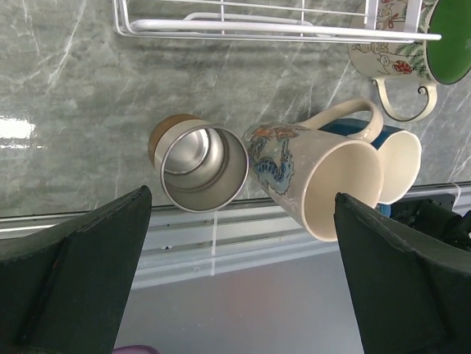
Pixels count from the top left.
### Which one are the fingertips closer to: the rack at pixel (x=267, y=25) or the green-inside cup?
Of the green-inside cup and the rack at pixel (x=267, y=25), the fingertips are closer to the rack.

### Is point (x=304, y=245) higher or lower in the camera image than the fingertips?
Point (x=304, y=245) is lower in the camera image.

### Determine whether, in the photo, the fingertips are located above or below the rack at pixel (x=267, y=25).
In the photo, the fingertips are below the rack at pixel (x=267, y=25).

